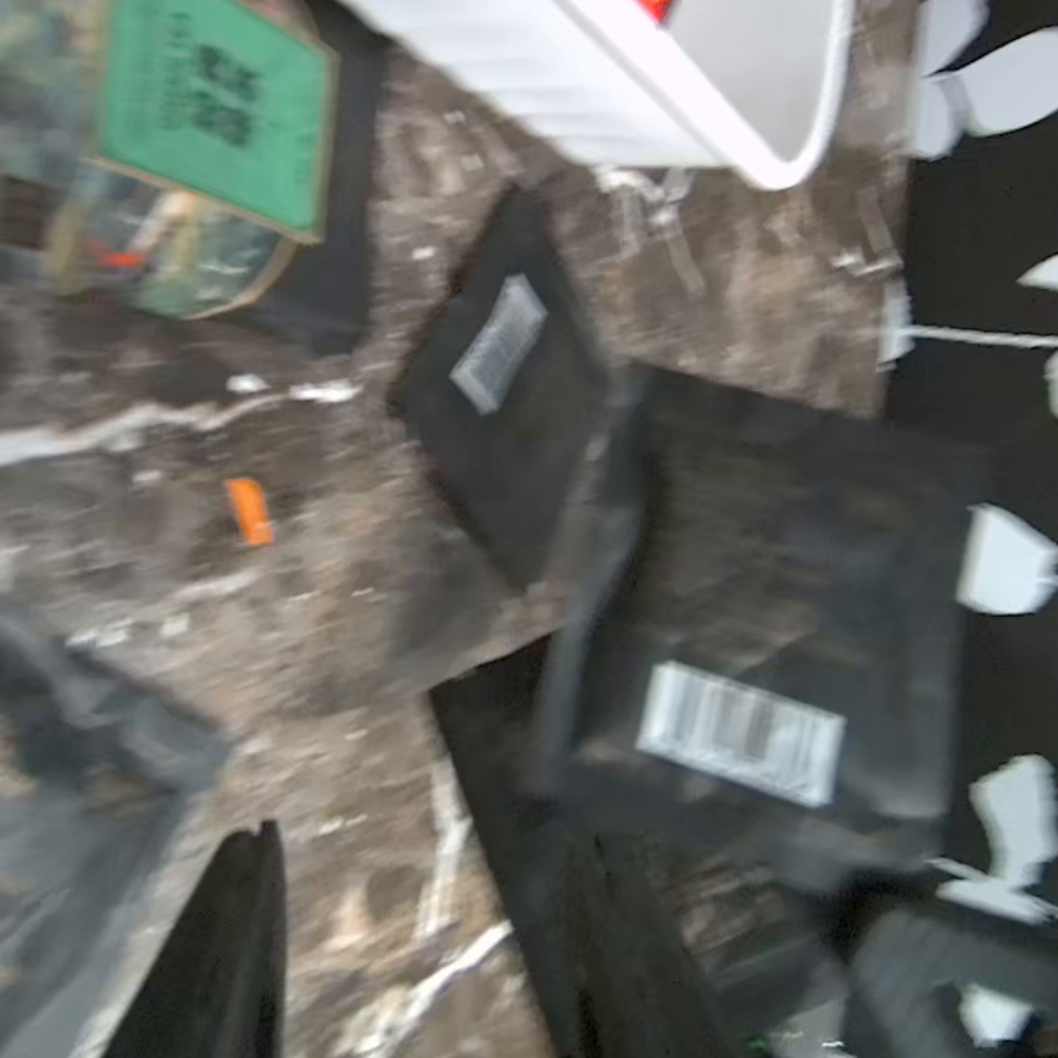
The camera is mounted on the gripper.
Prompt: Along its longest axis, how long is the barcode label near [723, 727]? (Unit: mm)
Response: 36 mm.

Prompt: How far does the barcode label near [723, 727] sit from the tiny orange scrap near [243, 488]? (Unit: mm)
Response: 103 mm.

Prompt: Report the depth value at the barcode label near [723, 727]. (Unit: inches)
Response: 6.1 in.

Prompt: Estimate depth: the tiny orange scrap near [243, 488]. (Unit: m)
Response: 0.167 m.

